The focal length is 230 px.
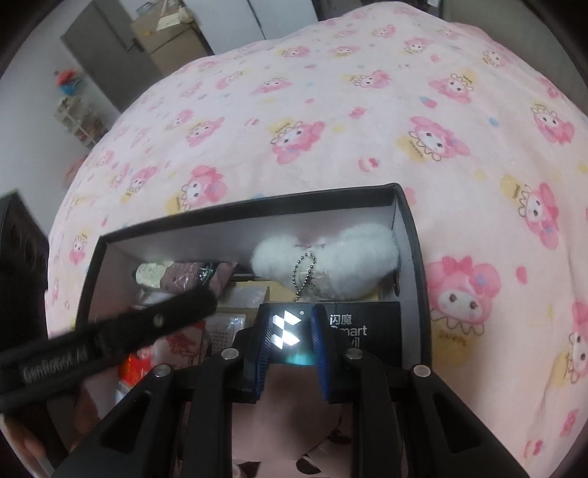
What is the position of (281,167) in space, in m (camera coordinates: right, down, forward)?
(-0.012, -0.108, 0.278)

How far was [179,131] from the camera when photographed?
16.13 inches

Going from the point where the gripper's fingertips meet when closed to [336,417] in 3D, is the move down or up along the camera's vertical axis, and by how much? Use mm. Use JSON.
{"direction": "down", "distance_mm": 59}

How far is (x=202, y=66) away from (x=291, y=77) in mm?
515

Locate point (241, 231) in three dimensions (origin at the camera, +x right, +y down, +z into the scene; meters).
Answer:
(-0.037, -0.015, 0.166)

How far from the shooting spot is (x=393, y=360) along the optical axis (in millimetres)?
129

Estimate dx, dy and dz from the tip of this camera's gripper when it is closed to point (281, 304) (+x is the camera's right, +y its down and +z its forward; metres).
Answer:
(-0.008, 0.003, 0.038)

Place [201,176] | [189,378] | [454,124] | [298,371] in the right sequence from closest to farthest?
[189,378], [298,371], [454,124], [201,176]

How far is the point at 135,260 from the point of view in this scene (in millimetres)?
240

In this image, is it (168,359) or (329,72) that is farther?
(329,72)

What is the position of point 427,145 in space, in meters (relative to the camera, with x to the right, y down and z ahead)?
(0.164, -0.128, 0.215)

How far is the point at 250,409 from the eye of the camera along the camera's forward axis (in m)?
0.122

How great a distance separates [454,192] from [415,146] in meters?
0.075

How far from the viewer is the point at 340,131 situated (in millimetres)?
266

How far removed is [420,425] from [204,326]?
177 mm

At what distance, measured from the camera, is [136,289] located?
0.244m

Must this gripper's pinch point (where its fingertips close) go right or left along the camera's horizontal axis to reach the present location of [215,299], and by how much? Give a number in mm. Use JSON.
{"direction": "left", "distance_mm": 46}

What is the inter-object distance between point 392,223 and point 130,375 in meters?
0.292

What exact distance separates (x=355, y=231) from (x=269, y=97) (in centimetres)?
36.8

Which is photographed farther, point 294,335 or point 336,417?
point 294,335

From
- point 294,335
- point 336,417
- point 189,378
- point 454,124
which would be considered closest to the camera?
point 189,378

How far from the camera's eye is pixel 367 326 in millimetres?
143

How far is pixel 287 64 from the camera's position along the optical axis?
1.375ft

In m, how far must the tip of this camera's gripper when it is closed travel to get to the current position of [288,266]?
0.035

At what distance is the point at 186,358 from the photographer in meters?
0.169

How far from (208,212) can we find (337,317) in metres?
0.116
